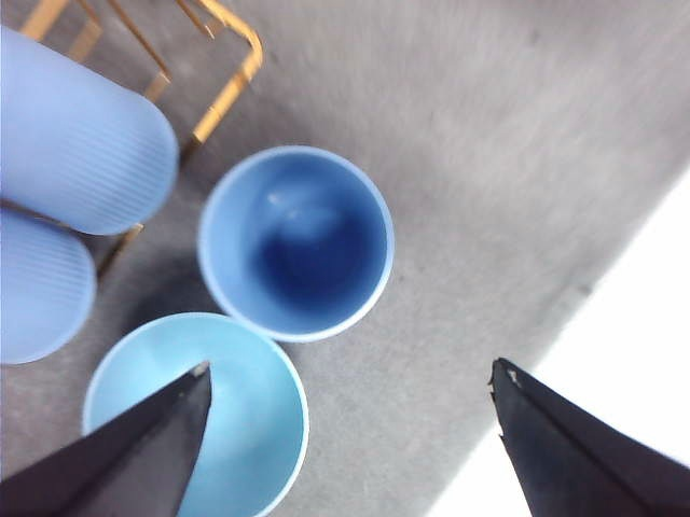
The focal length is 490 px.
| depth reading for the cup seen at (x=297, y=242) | 319 millimetres |
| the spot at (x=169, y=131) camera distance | 277 millimetres |
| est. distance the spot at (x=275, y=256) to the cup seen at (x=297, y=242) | 17 millimetres |
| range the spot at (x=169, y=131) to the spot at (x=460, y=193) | 181 millimetres |
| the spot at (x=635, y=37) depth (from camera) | 315 millimetres |
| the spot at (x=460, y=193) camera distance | 319 millimetres |
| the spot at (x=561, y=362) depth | 318 millimetres |
